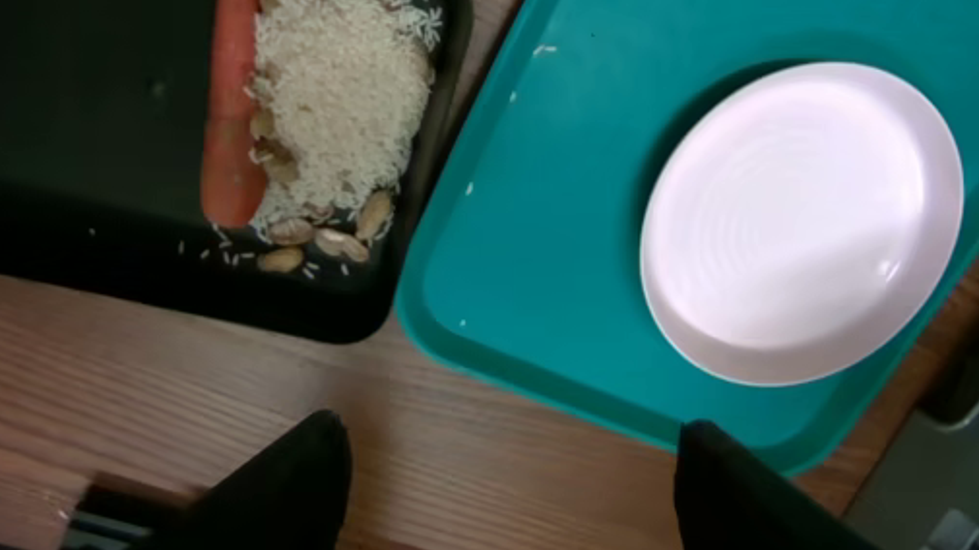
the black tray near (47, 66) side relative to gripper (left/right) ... left
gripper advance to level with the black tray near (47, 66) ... 22 centimeters
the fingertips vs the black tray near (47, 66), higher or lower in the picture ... lower
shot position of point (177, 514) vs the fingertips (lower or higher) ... lower
